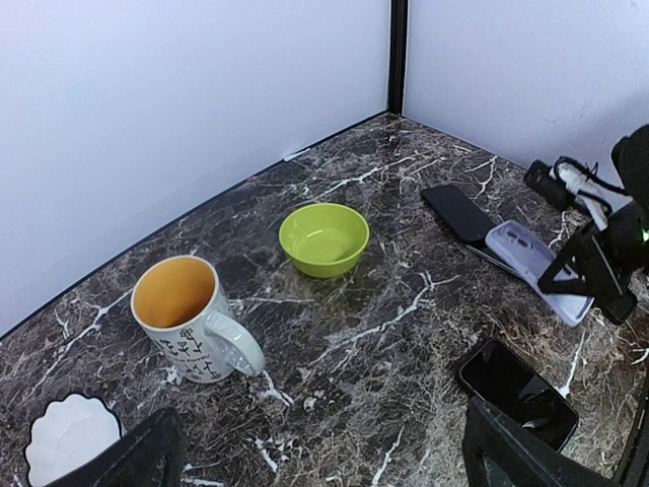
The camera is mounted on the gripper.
<question>Is the small white dish near (66, 436) nearer the camera than the point at (500, 147), or is it the reverse?</question>
<answer>The small white dish near (66, 436) is closer.</answer>
<question>Depth to the point at (46, 102), please. (in cm)</question>
<answer>That's 33.7 cm.</answer>
<question>what's the gap in depth from the point at (551, 298) to the point at (17, 314)
(in cm)</question>
<answer>10.7 cm.</answer>
<question>The point at (562, 431) closer than the point at (284, 165)? True or false?</question>
<answer>True</answer>
<question>How far is the point at (304, 177) from me, looking through this camera in cm?</question>
<answer>I'd estimate 61.9 cm.</answer>
